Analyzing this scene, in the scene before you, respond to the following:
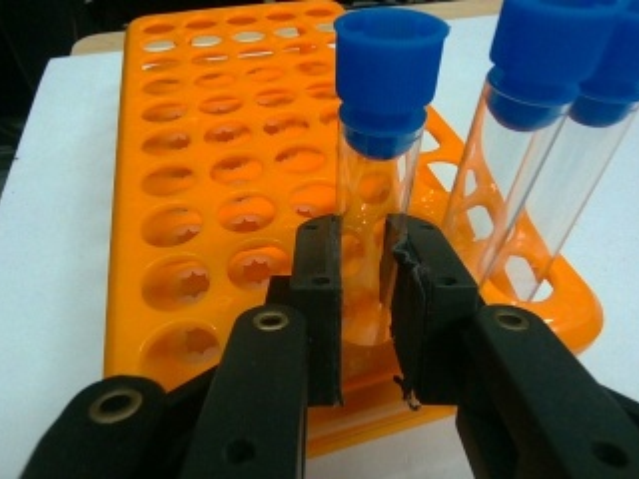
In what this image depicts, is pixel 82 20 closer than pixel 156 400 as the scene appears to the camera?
No

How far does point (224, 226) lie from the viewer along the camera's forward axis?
5.19 inches

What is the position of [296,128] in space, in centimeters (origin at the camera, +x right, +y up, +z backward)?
(-0.9, 4.3, -16.9)

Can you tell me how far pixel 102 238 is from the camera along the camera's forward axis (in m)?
0.194

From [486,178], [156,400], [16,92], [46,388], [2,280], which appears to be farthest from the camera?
[16,92]

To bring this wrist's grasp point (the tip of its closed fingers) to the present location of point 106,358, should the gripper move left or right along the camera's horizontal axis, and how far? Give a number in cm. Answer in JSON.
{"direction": "left", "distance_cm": 5.7}

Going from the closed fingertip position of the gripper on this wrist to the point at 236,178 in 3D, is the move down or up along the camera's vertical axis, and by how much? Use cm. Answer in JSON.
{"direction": "up", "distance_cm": 2.9}

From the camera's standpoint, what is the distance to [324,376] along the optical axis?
8.0 centimetres

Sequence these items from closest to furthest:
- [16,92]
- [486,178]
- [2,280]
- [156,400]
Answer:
[156,400] → [486,178] → [2,280] → [16,92]

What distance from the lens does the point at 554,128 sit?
0.225 ft

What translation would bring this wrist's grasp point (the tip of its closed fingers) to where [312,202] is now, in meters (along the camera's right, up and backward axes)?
(-0.013, 0.020, -0.027)

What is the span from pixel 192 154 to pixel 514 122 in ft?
0.381

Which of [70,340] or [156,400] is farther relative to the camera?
[70,340]

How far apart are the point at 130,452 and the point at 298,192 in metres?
0.101

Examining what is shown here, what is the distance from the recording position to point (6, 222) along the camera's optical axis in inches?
7.90

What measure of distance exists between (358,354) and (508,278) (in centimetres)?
4.2

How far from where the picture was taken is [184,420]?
0.214 ft

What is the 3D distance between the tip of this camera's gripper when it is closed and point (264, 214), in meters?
0.039

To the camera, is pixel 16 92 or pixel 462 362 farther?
pixel 16 92

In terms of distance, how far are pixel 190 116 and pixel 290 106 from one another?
40 mm

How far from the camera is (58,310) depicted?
168 millimetres

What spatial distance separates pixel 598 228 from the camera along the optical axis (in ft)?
0.653

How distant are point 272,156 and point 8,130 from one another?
127.3 cm

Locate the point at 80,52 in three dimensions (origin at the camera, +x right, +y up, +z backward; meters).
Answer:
(-0.204, 0.160, -0.372)

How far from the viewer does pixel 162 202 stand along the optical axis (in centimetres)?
13.8

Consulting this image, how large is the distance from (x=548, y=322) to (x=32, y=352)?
169mm

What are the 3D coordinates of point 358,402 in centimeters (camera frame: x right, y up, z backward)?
(0.8, -3.4, -8.9)
